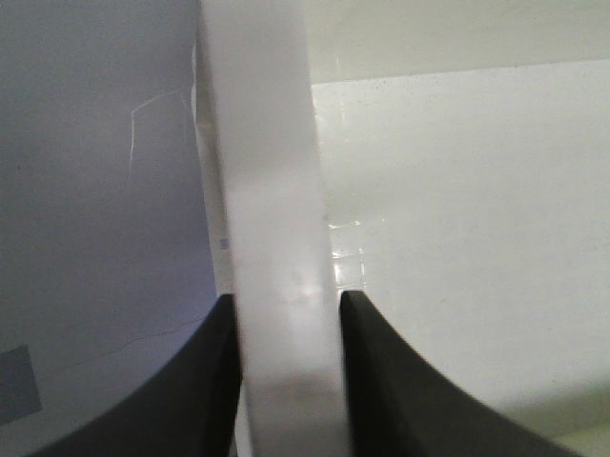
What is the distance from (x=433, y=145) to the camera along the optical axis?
0.31 metres

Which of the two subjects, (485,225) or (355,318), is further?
(485,225)

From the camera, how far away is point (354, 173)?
11.65 inches

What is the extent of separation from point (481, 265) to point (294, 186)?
25.8 centimetres

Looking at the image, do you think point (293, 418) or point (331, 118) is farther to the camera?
point (331, 118)

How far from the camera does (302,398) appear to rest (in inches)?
3.25

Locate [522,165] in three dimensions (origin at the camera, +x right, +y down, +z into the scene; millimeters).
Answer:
(155, -29, 318)

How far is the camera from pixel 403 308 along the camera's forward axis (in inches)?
11.77

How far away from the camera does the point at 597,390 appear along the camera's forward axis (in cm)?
32.1

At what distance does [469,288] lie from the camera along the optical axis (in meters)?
0.31

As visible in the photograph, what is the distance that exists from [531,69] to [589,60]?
0.05 metres

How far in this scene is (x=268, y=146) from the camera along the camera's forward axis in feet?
0.28

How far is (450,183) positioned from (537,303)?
0.10 meters

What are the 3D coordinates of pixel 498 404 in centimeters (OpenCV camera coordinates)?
(13.4, 12.9, 30.9)

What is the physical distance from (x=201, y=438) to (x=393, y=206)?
0.822 ft

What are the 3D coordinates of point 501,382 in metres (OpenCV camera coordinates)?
(0.137, 0.115, 0.309)

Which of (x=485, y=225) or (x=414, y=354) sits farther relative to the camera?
(x=485, y=225)

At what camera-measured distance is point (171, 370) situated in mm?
81

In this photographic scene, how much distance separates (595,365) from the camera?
1.060 ft
